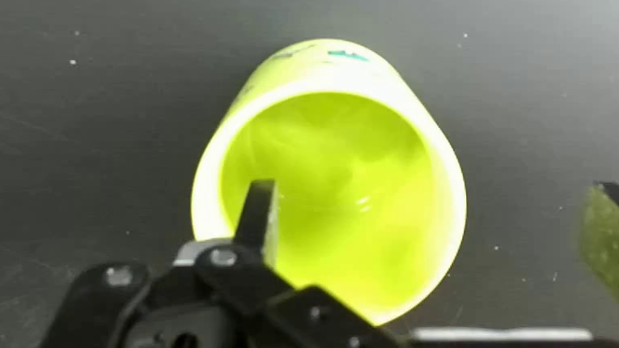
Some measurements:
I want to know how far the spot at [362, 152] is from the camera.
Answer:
27.5 centimetres
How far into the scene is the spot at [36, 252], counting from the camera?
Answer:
30.2 centimetres
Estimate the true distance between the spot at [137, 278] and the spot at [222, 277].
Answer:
1.5 centimetres
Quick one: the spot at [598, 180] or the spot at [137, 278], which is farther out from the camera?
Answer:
the spot at [598, 180]
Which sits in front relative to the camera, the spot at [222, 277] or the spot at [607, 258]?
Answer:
the spot at [222, 277]
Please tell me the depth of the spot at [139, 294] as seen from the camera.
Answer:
10.8 centimetres
